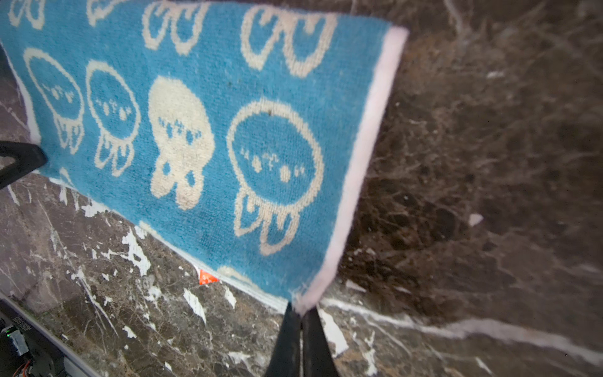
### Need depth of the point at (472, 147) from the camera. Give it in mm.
Approx. 82 mm.

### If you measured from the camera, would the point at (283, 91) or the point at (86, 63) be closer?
The point at (283, 91).

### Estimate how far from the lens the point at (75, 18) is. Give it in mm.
Approx. 116 mm.

